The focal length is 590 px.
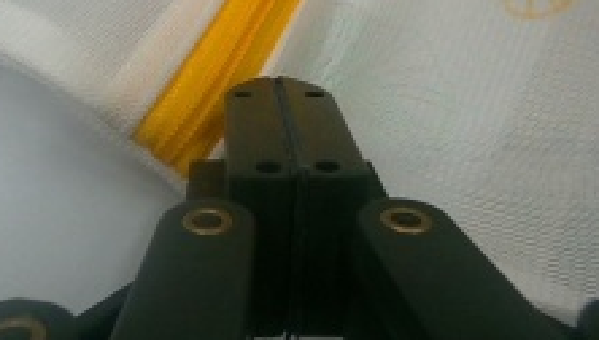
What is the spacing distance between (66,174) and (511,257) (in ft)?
0.264

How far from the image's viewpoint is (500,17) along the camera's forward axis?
0.132 m

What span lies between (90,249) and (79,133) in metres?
0.024

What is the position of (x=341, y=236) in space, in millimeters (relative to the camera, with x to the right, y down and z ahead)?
(5, 9, 81)

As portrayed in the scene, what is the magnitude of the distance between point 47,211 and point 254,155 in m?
0.046

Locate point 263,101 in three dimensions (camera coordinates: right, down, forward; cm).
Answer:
(-0.6, -1.1, 9.6)

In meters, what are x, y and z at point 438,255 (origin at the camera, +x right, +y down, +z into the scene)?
(0.015, 0.009, 0.068)

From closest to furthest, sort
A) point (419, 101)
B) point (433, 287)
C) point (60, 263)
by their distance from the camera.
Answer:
point (433, 287) → point (60, 263) → point (419, 101)

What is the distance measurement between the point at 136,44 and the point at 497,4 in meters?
0.079

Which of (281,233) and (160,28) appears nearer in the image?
(281,233)

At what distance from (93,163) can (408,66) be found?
6.7 centimetres

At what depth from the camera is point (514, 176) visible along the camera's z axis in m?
0.118

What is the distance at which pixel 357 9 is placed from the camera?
0.420 feet

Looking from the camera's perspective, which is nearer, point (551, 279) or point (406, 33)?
point (551, 279)

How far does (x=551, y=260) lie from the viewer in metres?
0.106

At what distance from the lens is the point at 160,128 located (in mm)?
97

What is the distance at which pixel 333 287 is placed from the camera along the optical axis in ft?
0.272

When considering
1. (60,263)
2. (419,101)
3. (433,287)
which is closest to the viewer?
(433,287)

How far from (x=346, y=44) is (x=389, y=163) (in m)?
0.028

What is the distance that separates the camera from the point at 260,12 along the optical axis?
0.388ft

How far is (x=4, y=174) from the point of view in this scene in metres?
0.105

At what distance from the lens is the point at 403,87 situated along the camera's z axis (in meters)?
0.123
